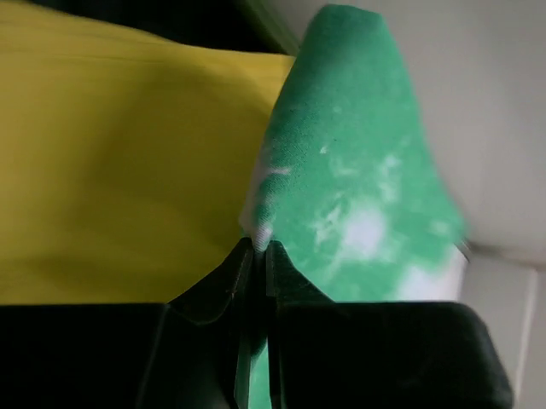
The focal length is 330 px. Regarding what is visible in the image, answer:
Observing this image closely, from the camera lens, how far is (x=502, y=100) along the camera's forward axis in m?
0.475

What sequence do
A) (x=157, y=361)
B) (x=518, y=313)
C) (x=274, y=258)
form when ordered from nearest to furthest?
(x=157, y=361) → (x=274, y=258) → (x=518, y=313)

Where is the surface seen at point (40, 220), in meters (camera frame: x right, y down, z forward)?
(-0.145, 0.007, 0.203)

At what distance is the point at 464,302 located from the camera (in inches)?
36.40

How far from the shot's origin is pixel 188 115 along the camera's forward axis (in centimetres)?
26.7

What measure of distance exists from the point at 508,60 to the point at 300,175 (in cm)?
41.8

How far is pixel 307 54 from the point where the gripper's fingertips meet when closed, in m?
0.101

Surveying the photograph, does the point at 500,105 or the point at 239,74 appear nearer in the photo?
the point at 239,74

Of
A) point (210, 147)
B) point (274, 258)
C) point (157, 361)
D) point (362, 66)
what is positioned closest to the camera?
point (157, 361)

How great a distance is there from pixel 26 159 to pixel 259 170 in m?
0.144

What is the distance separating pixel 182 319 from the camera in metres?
0.041

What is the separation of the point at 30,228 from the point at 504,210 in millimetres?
844

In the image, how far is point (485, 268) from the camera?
36.94 inches

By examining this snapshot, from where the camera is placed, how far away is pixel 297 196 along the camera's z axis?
0.168 m

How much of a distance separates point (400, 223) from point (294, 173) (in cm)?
14.7

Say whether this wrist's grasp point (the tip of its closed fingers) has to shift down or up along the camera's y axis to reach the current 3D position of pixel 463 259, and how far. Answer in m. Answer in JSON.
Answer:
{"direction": "down", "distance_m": 0.127}

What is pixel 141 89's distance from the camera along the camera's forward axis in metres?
0.242

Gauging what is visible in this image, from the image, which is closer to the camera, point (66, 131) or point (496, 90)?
point (66, 131)

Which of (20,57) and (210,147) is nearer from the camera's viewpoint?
(20,57)

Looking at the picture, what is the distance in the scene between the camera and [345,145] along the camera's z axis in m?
0.192

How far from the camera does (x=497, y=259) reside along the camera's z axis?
0.934m

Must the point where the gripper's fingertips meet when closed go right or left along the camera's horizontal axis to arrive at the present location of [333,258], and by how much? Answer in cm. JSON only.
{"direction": "right", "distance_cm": 4.4}

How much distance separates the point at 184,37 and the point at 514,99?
0.450m

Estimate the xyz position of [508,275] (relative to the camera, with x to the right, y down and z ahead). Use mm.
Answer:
(638, 182, 905)

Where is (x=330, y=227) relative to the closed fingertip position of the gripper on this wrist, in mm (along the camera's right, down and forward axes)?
(40, -5, 56)

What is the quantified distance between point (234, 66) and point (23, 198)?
18.9cm

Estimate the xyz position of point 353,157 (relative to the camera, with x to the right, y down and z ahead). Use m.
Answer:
(0.047, -0.032, 0.202)
